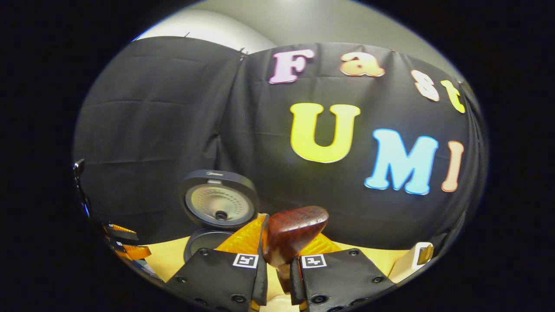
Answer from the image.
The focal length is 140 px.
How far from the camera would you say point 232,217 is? 368 millimetres.
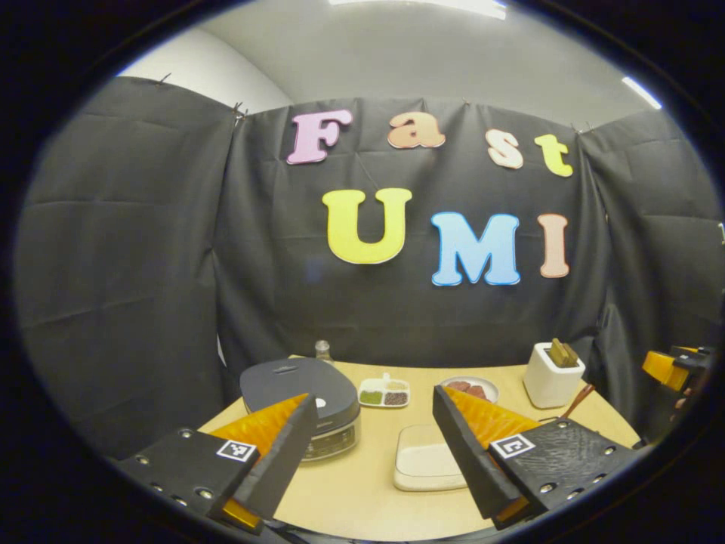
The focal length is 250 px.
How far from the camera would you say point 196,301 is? 866 millimetres.
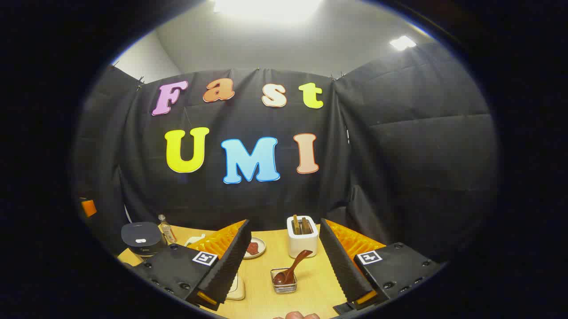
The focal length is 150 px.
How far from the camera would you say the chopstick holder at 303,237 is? 480 millimetres.
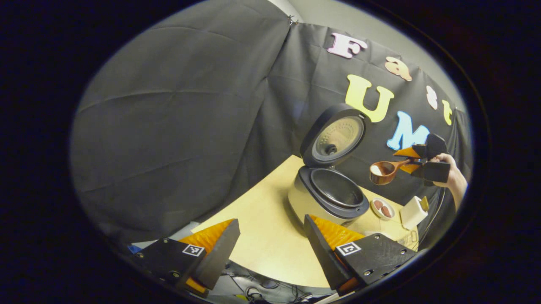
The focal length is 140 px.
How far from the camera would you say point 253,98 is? 809 millimetres.
